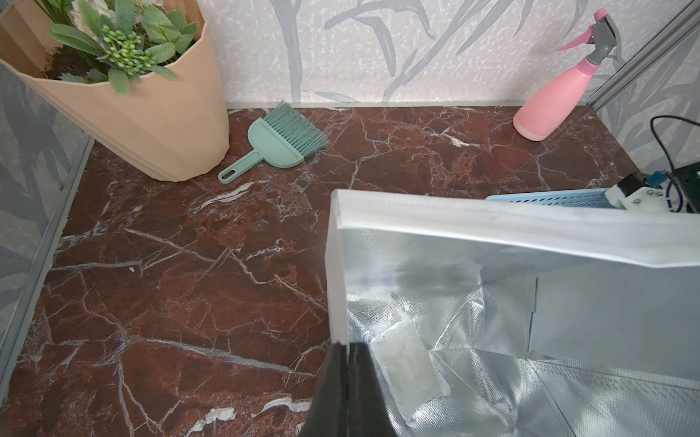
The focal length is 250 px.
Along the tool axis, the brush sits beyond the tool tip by 40.5 centimeters.
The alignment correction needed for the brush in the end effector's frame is 11.7 centimeters left and 0.4 centimeters up.
